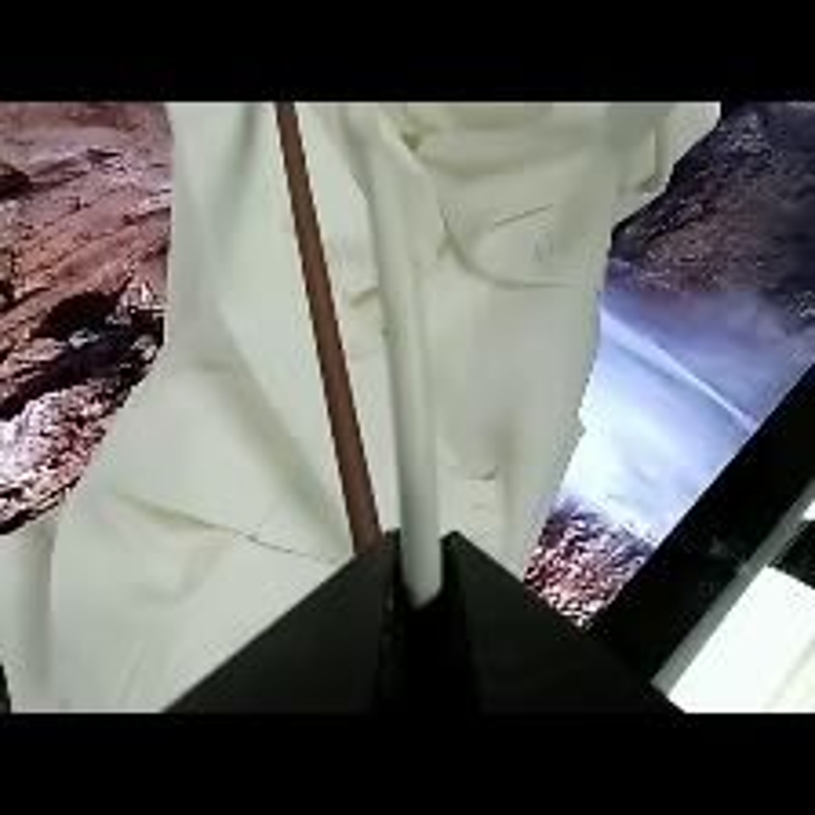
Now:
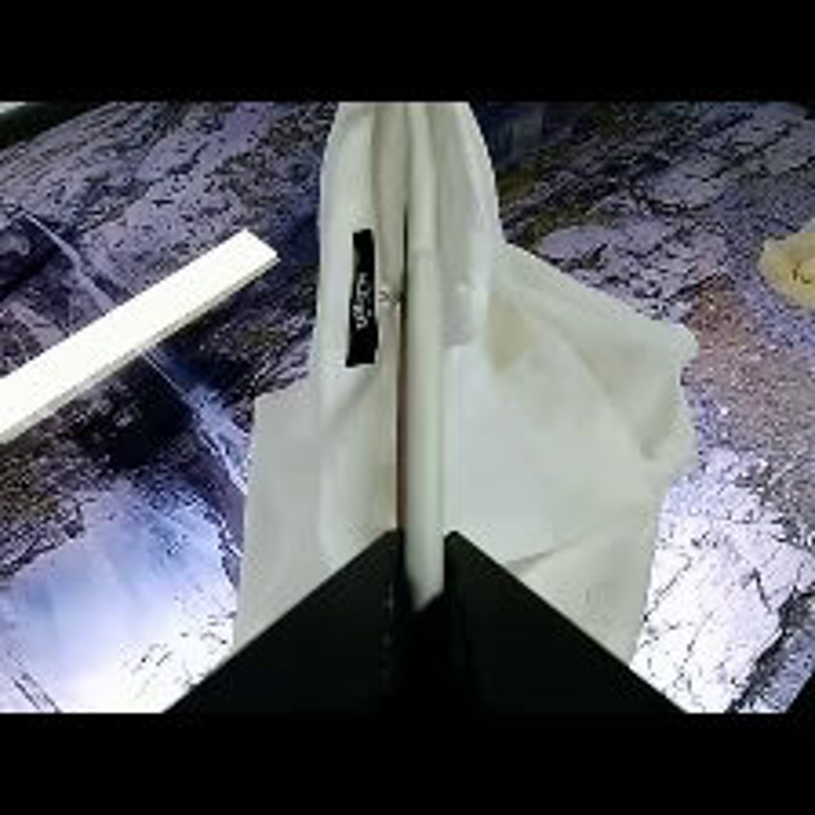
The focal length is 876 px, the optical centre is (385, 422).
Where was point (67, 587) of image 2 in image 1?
out of view
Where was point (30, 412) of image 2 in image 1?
out of view
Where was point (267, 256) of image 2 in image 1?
out of view
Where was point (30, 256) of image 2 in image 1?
out of view
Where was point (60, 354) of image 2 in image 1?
out of view
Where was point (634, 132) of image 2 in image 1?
out of view
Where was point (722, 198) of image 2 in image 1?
out of view
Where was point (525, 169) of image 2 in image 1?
out of view
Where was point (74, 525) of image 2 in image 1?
out of view
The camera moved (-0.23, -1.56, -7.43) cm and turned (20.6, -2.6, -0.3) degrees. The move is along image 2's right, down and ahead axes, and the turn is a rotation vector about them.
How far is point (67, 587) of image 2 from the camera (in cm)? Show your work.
Match in image 1: out of view, so can't triangulate
Depth by eye ≈ 51.4 cm
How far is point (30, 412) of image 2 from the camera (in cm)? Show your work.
Match in image 1: out of view, so can't triangulate
Depth by eye ≈ 60.1 cm
